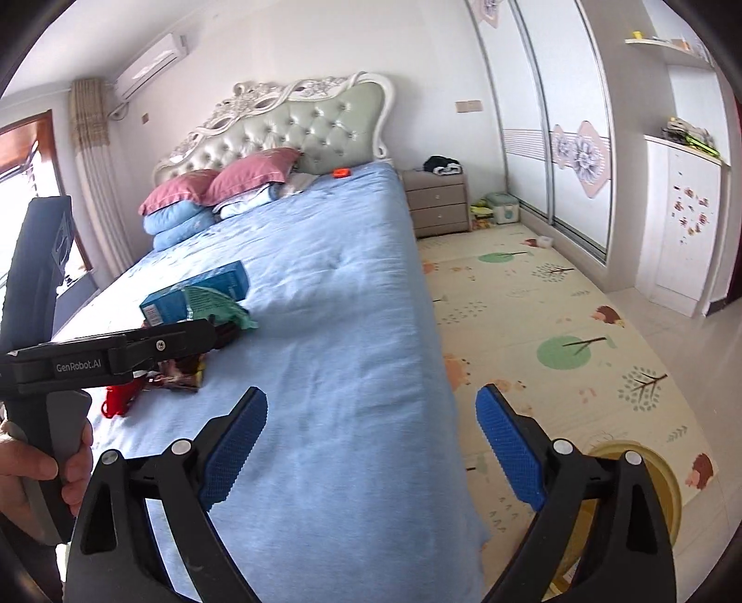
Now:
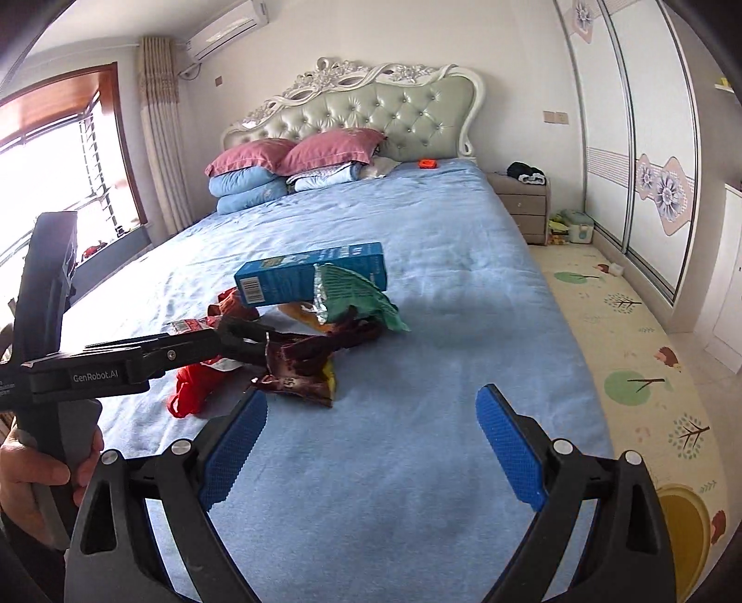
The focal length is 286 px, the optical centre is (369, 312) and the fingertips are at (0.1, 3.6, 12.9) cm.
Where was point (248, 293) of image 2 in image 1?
[151, 318]
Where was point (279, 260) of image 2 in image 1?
[170, 288]
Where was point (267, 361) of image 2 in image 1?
[159, 365]
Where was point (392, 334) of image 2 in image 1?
[245, 332]
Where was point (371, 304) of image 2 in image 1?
[228, 312]
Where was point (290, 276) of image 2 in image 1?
[176, 300]
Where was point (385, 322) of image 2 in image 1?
[239, 324]
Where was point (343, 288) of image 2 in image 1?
[204, 302]
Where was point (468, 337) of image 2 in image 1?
[308, 325]
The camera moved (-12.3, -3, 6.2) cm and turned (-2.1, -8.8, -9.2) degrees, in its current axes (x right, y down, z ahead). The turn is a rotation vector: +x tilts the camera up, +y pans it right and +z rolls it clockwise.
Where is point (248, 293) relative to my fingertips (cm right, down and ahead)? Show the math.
In image 1: (151, 318)
Lens distortion: too large to triangulate
Estimated depth ≈ 31.5 cm
Right of the camera ≈ -14.3 cm
Down from the camera ≈ -2.2 cm
From the fingertips = (right, down, depth) - fingertips = (-14.3, -2.2, 31.5) - (0.1, 3.6, 12.9) = (-14.4, -5.8, 18.6) cm
Between the fingers? no
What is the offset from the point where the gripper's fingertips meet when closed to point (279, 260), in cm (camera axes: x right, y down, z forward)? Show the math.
In image 1: (170, 288)
Lens distortion: too large to triangulate
Estimated depth ≈ 32.2 cm
Right of the camera ≈ -10.6 cm
Down from the camera ≈ -6.1 cm
From the fingertips = (right, down, depth) - fingertips = (-10.6, -6.1, 32.2) - (0.1, 3.6, 12.9) = (-10.7, -9.7, 19.3) cm
Between the fingers? no
